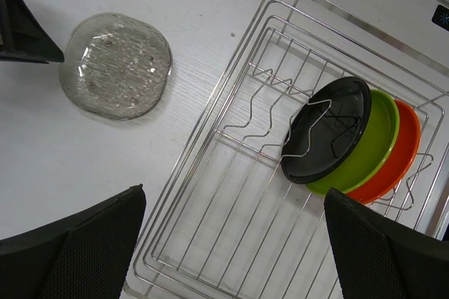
<question>If a hand at the photo's centre reaches for the green plate at (x=373, y=148), does it go left or right?
[A] right
[B] left</question>
<answer>[A]</answer>
<question>From the camera's own point of view, is the black plate at (x=337, y=132) toward its right or left?
[A] left
[B] right</question>
<answer>[B]</answer>
